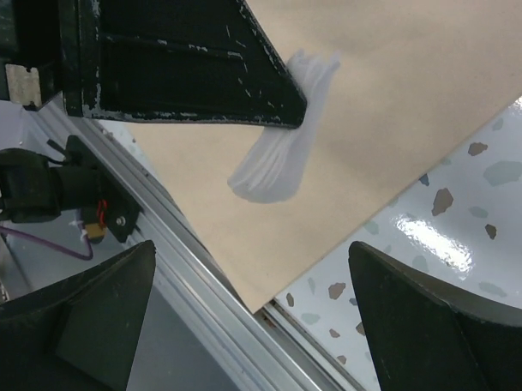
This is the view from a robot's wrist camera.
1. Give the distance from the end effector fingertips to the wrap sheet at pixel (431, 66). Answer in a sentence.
Measured from the fingertips, the wrap sheet is 19.0 cm away.
